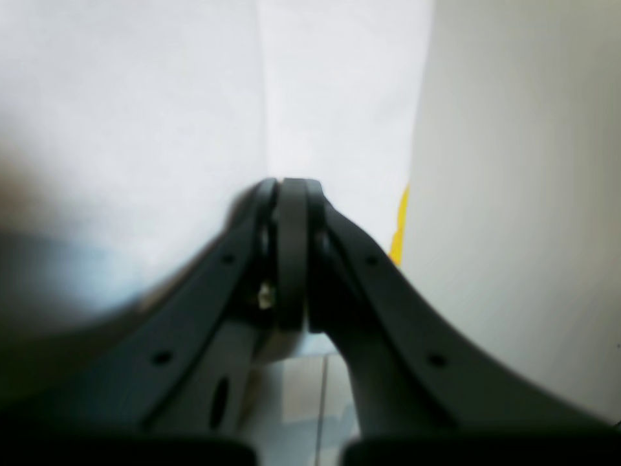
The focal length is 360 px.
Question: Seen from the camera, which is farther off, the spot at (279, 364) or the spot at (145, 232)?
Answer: Of the spot at (279, 364) and the spot at (145, 232), the camera is farther from the spot at (279, 364).

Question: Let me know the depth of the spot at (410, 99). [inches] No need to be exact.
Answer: The spot at (410, 99) has a depth from the camera of 6 inches.

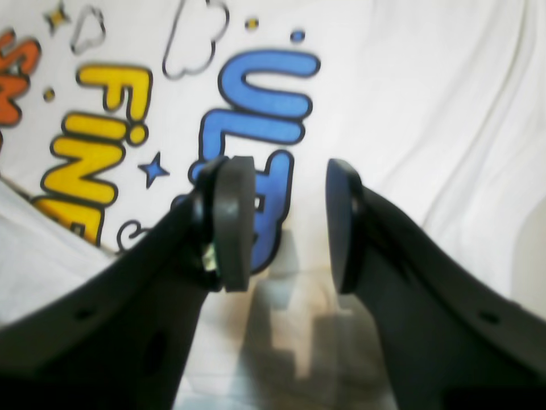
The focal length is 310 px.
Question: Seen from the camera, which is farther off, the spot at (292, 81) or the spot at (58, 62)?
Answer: Of the spot at (292, 81) and the spot at (58, 62), the camera is farther from the spot at (58, 62).

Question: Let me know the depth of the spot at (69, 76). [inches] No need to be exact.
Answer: The spot at (69, 76) has a depth from the camera of 10 inches.

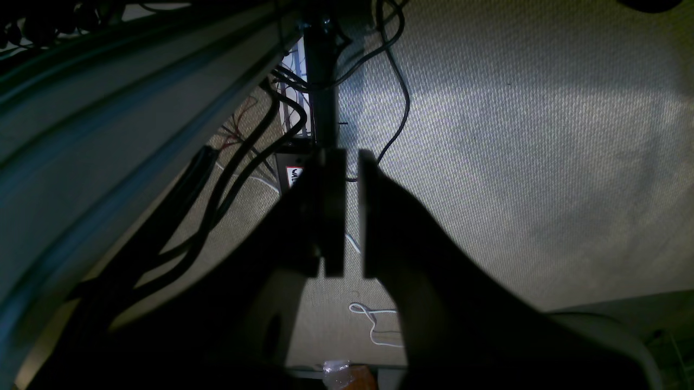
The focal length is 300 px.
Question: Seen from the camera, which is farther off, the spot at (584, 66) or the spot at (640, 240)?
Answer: Of the spot at (584, 66) and the spot at (640, 240), the camera is farther from the spot at (640, 240).

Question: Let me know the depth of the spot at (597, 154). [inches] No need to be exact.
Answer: The spot at (597, 154) has a depth from the camera of 23 inches.

